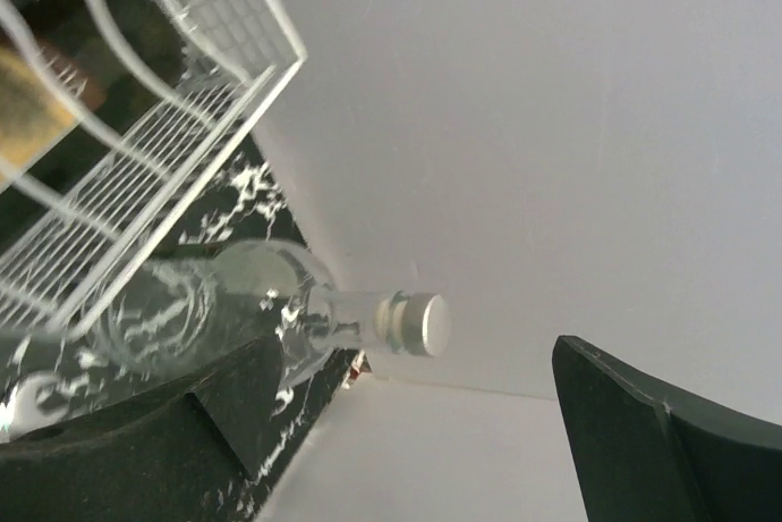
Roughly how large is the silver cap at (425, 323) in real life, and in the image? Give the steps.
Physical size ~ 3.1 cm
Opposite edges: (425, 293), (425, 355)
Size in the image = 355 - 293 = 62 px
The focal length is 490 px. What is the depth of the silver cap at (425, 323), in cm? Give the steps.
Distance from the camera = focal length * physical size / size in the image = 490 * 3.1 / 62 = 24.5 cm
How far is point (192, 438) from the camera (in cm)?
9.1
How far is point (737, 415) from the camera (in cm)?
8.3
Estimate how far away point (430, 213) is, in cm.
45.8
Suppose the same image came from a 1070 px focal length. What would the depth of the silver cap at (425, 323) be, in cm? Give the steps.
Distance from the camera = focal length * physical size / size in the image = 1070 * 3.1 / 62 = 53.5 cm
